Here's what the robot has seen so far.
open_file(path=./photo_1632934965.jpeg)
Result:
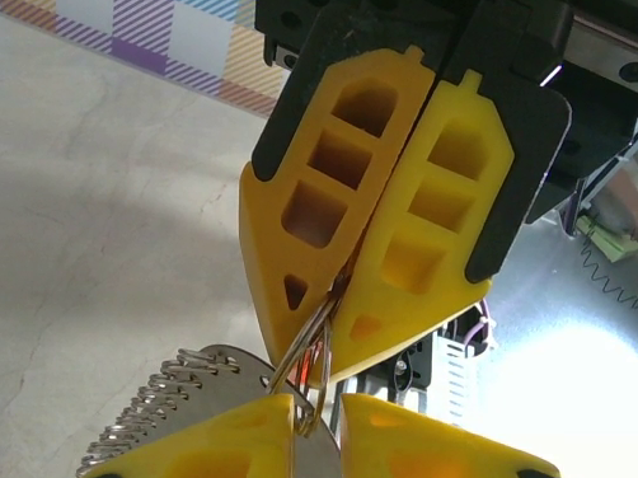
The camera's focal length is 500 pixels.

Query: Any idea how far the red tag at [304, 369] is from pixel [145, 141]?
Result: 55.0cm
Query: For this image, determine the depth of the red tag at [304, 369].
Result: 9.3cm
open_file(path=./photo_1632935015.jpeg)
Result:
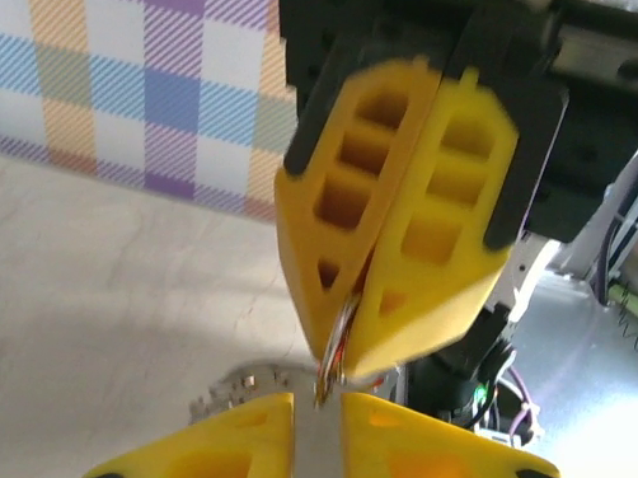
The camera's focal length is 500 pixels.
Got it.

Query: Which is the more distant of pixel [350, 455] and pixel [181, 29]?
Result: pixel [181, 29]
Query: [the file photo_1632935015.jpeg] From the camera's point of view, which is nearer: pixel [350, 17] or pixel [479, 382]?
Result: pixel [350, 17]
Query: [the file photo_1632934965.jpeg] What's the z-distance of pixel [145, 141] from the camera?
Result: 58.5cm
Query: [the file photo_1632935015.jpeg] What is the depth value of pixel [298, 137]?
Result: 10.8cm
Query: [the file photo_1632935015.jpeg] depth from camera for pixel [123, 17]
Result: 69.8cm
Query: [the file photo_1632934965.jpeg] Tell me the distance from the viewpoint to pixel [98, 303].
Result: 42.9cm
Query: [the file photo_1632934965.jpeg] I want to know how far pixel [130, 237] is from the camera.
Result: 48.6cm
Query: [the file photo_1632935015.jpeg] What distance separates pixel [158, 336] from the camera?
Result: 53.8cm
